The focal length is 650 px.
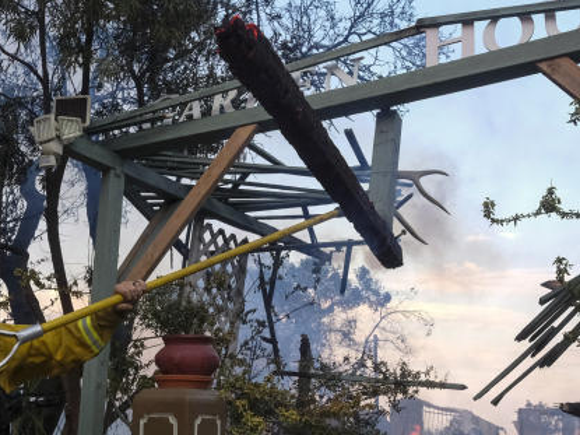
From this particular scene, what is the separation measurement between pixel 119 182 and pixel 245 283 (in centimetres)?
267

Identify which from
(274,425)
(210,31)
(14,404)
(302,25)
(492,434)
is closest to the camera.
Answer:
(14,404)

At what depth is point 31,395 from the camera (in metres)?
6.55

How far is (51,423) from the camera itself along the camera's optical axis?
6834 mm

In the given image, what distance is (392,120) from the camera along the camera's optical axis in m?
5.39

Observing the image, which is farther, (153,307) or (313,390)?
(313,390)

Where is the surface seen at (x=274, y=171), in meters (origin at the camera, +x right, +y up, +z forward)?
(-0.17, 0.42, 6.44)

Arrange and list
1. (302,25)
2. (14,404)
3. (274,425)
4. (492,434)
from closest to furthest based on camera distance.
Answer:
(14,404) < (274,425) < (302,25) < (492,434)

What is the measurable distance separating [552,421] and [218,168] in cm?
1981

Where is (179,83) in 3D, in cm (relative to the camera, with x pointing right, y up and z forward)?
(-139, 162, 823)

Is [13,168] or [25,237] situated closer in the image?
[13,168]

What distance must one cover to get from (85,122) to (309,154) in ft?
6.30

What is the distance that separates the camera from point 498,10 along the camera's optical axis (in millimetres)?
4390

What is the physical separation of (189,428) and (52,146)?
253cm

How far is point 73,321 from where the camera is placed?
2.76 m

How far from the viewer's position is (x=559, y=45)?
416 cm

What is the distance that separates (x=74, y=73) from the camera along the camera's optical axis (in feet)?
23.0

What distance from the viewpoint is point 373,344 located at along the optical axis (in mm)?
24965

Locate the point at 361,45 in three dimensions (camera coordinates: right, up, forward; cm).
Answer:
(48, 118, 479)

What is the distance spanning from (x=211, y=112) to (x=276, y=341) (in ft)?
11.0

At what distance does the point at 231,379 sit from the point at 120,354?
1092 millimetres

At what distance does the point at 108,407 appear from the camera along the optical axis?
584cm

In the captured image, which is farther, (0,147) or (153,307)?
(0,147)
